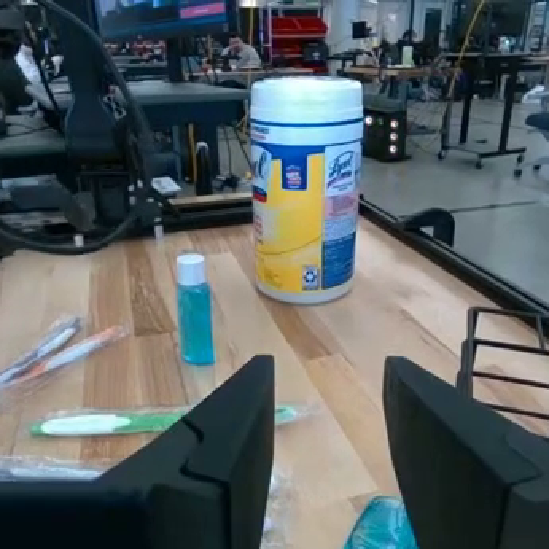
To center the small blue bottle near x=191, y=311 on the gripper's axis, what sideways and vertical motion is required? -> 8.3 cm left / 11.0 cm down
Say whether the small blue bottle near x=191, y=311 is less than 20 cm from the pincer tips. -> no
